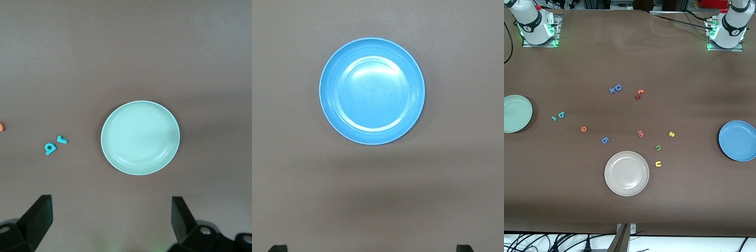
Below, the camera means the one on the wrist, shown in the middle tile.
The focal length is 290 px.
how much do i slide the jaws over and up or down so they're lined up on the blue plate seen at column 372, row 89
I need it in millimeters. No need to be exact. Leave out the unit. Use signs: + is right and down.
[-26, -131]
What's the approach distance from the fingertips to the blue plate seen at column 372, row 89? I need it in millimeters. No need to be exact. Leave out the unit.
394
